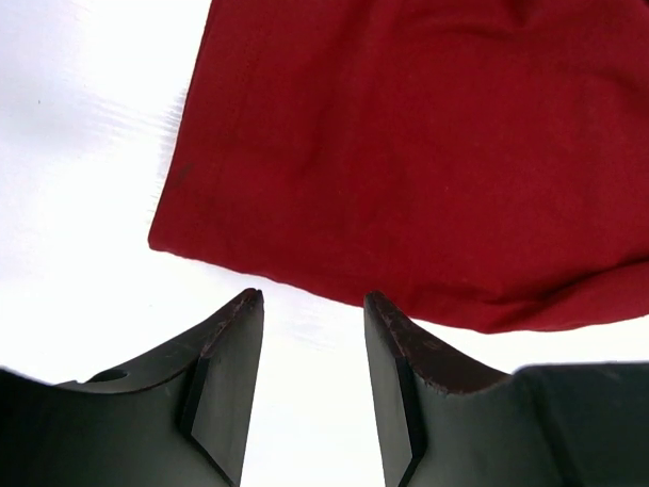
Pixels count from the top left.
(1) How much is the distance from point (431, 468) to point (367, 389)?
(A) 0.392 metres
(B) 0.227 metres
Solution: B
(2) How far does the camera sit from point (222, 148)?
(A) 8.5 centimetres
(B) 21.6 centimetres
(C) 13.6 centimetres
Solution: B
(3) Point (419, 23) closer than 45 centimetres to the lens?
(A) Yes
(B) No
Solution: A
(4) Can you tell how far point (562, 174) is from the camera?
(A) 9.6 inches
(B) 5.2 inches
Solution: A
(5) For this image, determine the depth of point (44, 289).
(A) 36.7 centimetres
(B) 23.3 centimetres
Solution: B
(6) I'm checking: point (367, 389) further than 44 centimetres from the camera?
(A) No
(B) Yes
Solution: A
